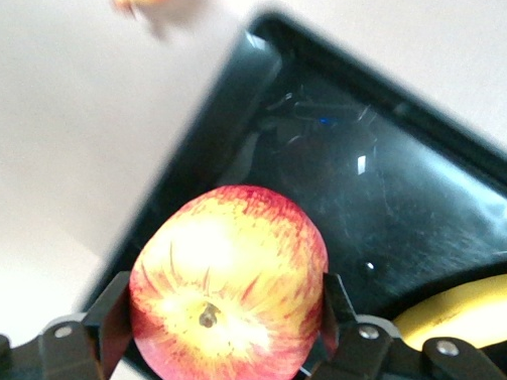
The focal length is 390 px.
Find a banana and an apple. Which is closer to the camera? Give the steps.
Banana: at (492, 310), depth ≈ 26.0 cm
Apple: at (227, 276), depth ≈ 11.5 cm
Compare the depths: 11.5 < 26.0
Closer: apple
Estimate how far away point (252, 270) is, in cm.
11.6
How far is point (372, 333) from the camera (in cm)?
11.1
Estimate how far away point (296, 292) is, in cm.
11.8
